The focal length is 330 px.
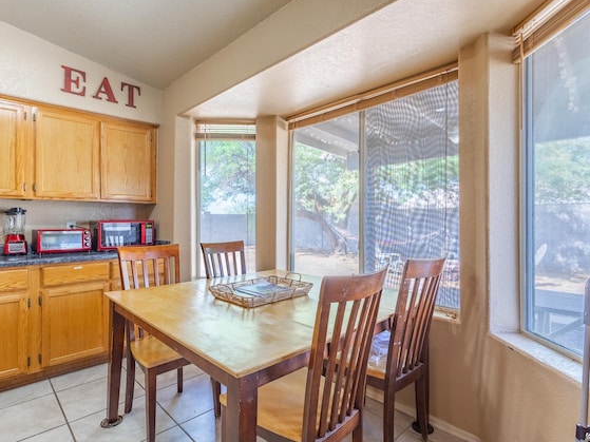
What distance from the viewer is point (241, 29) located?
7.33ft

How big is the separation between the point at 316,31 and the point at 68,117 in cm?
220

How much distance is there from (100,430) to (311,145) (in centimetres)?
249

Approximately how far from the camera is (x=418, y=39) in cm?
174

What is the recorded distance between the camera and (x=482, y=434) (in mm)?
1720

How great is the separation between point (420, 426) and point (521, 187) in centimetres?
137

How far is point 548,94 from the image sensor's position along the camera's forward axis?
157cm

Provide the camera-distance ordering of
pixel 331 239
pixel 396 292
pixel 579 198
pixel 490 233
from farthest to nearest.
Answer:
pixel 331 239
pixel 396 292
pixel 490 233
pixel 579 198

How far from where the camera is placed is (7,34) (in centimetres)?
238

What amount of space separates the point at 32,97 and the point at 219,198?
1.64 metres

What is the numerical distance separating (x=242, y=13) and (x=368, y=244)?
1780mm

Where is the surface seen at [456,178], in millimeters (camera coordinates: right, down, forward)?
(964, -253, 1996)

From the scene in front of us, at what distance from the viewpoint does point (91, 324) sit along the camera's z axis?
2.57 m

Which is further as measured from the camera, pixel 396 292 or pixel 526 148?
pixel 396 292

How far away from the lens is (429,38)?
173 cm

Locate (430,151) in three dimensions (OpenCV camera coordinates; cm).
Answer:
(86, -44, 211)

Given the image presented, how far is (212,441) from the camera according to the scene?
1.75 meters

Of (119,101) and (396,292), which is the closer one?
(396,292)

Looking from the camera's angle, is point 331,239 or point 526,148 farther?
point 331,239

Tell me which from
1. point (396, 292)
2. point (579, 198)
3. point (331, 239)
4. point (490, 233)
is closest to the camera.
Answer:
point (579, 198)

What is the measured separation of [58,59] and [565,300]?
3.70 m

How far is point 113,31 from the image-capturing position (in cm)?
236

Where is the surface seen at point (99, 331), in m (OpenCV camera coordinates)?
(-1.57, 0.89, 2.61)
